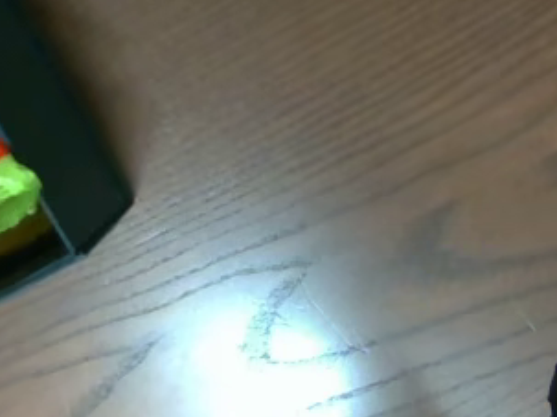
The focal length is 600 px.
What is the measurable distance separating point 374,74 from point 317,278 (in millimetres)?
101

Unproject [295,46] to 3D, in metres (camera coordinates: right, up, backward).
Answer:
(0.007, 0.073, -0.267)

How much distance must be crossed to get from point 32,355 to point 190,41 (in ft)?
0.58

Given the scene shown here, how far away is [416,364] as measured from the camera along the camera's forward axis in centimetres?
30.5

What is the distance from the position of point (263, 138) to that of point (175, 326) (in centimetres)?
10.4

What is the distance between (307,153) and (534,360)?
0.504 ft

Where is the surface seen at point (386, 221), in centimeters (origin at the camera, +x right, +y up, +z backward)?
(5.1, -0.6, -28.7)

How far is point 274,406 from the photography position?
0.31m

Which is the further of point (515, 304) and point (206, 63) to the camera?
point (515, 304)

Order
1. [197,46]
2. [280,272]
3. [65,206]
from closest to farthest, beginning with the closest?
[65,206], [197,46], [280,272]

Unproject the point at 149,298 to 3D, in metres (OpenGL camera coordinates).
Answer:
(-0.064, -0.044, -0.296)

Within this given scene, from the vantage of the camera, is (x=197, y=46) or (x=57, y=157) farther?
(x=197, y=46)

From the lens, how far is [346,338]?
301mm

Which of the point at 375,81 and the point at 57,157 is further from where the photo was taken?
the point at 375,81

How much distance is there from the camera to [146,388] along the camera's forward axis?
0.31 metres

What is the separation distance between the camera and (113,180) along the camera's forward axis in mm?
268

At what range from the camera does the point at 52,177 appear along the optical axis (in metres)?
0.21

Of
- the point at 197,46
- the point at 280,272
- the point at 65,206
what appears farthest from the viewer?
the point at 280,272

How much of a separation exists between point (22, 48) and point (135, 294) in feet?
0.42

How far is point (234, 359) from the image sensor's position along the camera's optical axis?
30.4cm

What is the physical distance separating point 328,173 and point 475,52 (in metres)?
0.09

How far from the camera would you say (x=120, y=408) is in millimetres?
311

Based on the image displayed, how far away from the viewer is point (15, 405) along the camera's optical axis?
0.31 metres
